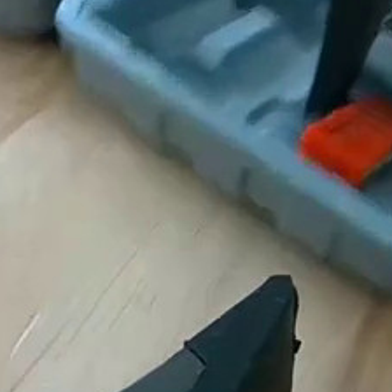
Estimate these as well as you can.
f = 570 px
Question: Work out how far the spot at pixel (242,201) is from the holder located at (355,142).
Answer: ~35 mm

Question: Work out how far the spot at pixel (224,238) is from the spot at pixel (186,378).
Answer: ~74 mm

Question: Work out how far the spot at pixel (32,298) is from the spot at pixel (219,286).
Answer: ~40 mm

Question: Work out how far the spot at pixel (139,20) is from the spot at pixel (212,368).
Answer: ~134 mm

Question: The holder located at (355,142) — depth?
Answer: ~151 mm

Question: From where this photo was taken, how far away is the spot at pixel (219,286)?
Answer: ~132 mm

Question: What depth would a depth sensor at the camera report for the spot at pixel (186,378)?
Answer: ~68 mm

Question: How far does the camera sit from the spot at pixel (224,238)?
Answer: ~141 mm

